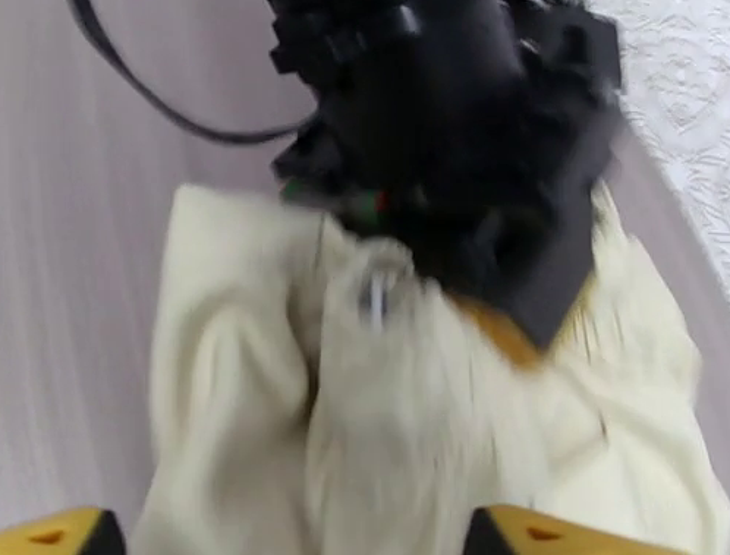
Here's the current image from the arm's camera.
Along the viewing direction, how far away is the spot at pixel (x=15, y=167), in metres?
Around 0.220 metres.
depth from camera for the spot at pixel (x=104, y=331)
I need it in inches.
I'd estimate 8.2 inches.
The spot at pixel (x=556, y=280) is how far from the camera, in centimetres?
Approximately 17.6 centimetres.
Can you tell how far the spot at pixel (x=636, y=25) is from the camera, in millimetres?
I'd say 533 millimetres.
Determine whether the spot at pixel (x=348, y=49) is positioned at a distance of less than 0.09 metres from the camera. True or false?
False.
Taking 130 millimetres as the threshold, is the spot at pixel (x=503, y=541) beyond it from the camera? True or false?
False.
